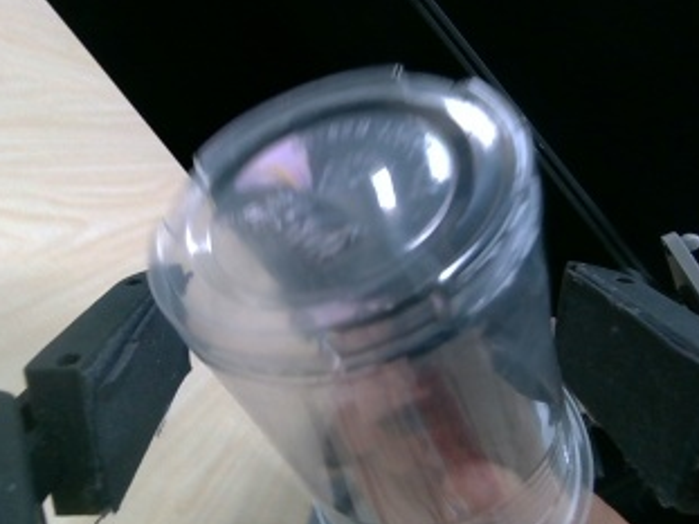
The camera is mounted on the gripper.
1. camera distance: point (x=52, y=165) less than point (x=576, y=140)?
yes
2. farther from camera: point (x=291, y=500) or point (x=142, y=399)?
point (x=291, y=500)
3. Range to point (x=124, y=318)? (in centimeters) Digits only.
7.7
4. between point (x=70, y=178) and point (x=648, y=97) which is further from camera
point (x=648, y=97)
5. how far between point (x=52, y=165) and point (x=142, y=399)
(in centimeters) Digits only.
30.8
